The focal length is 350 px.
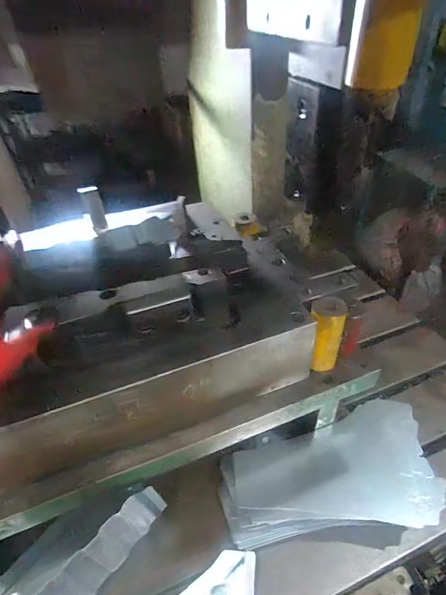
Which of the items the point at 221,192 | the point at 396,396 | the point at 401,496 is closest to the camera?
the point at 401,496

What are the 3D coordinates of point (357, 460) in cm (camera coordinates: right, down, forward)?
(23.4, 28.6, 54.3)

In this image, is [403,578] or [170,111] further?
[170,111]

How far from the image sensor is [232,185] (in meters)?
1.120

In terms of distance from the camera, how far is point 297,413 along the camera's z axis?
519mm

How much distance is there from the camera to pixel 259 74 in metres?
0.853

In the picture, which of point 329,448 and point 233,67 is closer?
point 329,448

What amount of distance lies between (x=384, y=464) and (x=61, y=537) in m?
0.509

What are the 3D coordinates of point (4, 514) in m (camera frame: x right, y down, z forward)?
(-0.273, 0.276, 0.411)

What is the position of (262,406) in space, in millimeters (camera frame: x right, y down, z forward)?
(61, 168, 495)

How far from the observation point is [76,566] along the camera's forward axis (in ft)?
1.321

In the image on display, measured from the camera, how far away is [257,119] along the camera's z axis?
0.907 metres

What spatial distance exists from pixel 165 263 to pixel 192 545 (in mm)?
432

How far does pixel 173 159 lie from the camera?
5.049 feet

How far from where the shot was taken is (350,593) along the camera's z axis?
47.4cm

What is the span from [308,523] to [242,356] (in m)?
0.279

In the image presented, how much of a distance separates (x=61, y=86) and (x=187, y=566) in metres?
1.451

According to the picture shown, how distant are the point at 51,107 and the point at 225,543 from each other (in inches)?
58.69

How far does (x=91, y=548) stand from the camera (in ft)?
1.352

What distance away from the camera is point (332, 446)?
567 mm

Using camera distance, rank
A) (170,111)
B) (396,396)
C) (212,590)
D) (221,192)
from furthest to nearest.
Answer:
1. (170,111)
2. (221,192)
3. (396,396)
4. (212,590)

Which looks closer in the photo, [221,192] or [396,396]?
[396,396]

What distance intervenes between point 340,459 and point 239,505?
0.644 feet
